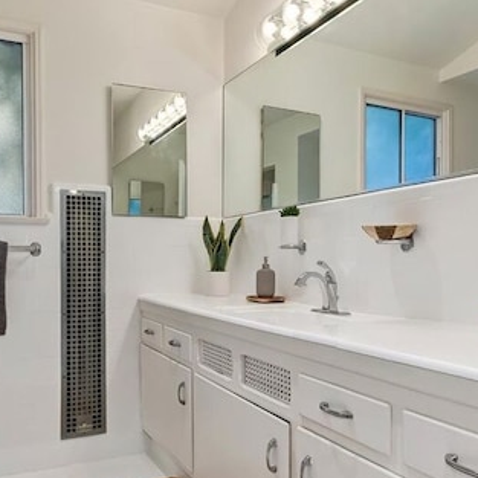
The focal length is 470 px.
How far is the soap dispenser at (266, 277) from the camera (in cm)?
220.7
